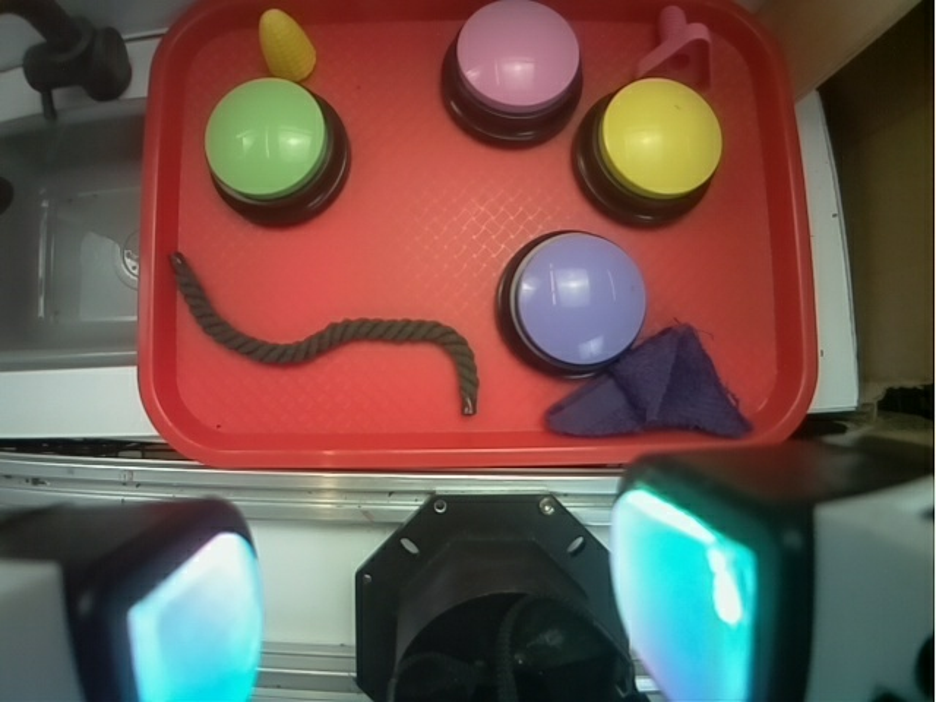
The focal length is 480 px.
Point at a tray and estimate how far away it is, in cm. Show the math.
Location: (427, 223)
Edges: (142, 234), (808, 234)
Apparent size = 808 - 142 = 666 px
Physical size ≈ 42.0 cm
Distance = focal length × physical size / apparent size = 480 × 42.0 / 666 = 30.3 cm
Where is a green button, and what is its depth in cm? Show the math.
Location: (265, 132)
Edges: (206, 154), (324, 124)
Apparent size = √((324 - 206)² + (154 - 124)²) = 122 px
Physical size ≈ 7.1 cm
Distance = focal length × physical size / apparent size = 480 × 7.1 / 122 = 27.9 cm
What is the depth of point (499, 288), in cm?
29.7
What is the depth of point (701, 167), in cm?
27.7
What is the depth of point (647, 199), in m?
0.28
